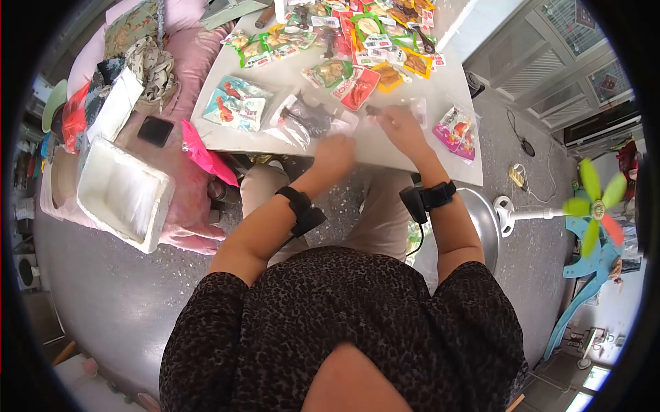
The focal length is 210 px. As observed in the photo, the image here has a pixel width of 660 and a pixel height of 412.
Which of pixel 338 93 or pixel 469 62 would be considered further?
pixel 469 62

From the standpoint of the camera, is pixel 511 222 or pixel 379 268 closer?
pixel 379 268

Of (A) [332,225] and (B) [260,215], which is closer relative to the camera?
(B) [260,215]

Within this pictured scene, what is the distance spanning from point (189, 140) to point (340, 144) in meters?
0.365

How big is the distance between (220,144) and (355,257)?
0.381m

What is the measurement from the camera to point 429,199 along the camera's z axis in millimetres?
346

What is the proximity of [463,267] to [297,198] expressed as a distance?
29.2 cm

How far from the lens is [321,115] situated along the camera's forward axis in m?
0.414

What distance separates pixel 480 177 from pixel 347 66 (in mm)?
471

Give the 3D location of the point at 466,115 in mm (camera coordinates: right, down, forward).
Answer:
(376, -255, 460)

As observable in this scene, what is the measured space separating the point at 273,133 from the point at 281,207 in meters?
0.176

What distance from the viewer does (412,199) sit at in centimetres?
36.1

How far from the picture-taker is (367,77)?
17.63 inches

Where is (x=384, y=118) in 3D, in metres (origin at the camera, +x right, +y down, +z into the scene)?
(0.094, -0.157, 0.347)

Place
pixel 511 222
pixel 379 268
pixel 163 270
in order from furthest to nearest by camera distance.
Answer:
pixel 511 222, pixel 163 270, pixel 379 268

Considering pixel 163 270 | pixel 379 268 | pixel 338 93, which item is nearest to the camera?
pixel 379 268

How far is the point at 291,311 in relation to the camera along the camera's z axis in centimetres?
19.3

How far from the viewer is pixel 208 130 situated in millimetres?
417

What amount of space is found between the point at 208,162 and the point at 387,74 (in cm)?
50.1

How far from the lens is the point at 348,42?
455 millimetres

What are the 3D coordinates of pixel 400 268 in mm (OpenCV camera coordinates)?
(93, 84, 267)

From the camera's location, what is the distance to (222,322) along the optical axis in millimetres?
161

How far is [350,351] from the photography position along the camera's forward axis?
6.17 inches
